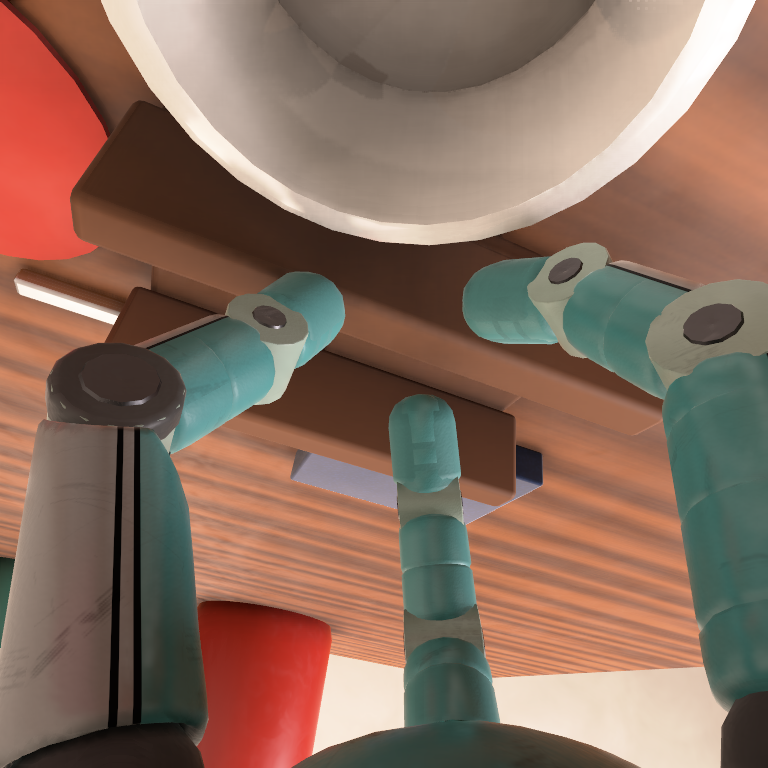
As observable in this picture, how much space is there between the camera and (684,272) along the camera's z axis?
181 millimetres

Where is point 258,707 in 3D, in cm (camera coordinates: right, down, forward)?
(-17.5, 45.1, 75.7)

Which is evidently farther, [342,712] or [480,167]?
[342,712]

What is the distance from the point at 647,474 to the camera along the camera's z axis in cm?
30.5

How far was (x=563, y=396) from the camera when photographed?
15.8 cm

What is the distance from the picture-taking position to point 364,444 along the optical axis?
0.210 metres

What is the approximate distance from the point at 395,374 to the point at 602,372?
0.095 meters

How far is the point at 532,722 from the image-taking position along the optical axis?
226.2cm

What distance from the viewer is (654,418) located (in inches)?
6.37

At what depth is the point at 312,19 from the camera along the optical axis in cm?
12.3

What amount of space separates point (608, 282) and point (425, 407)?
0.060 m

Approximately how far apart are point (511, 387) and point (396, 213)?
0.069m

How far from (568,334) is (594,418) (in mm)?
76

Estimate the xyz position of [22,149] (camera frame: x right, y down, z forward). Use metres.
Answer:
(-0.114, -0.074, 0.171)

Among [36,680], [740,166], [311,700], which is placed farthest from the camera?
[311,700]

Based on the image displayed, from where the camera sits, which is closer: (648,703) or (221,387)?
(221,387)

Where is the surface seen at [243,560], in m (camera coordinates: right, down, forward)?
(-0.157, 0.197, 0.604)

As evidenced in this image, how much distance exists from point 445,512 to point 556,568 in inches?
15.11

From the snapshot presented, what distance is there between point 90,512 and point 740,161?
6.80 inches

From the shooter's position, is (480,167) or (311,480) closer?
(480,167)

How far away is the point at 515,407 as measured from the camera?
0.871 ft

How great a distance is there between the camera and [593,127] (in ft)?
0.313

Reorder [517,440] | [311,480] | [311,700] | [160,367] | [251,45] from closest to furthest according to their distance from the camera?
[160,367] → [251,45] → [517,440] → [311,480] → [311,700]
